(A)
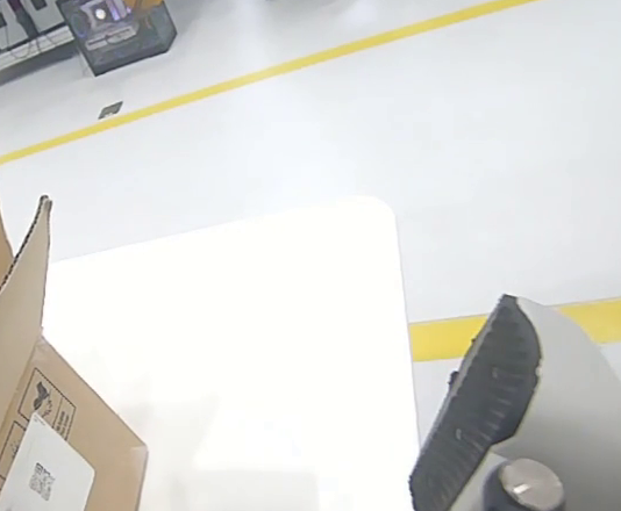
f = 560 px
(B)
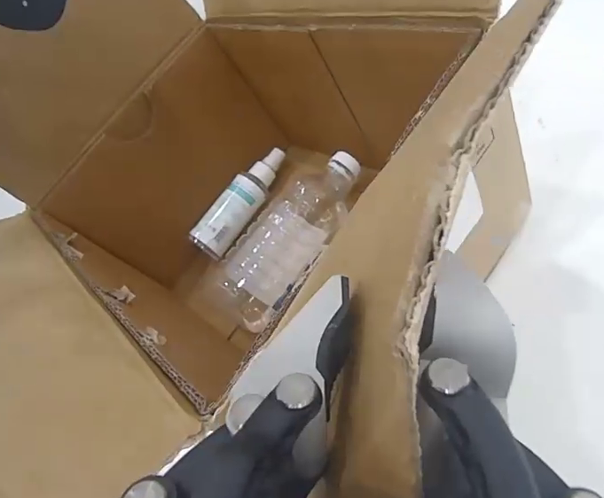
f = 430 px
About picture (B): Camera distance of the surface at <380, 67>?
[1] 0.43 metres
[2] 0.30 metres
2

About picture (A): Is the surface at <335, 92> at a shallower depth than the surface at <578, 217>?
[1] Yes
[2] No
2

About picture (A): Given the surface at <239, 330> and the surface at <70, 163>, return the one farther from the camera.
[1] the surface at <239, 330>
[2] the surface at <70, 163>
2

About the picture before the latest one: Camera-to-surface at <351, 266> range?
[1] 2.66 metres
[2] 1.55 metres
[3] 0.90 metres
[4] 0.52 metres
4

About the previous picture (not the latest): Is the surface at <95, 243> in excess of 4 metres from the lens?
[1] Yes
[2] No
2

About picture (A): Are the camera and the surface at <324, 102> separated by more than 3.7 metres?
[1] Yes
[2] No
2

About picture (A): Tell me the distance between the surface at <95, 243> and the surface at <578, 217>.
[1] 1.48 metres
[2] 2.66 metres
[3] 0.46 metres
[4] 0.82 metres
1

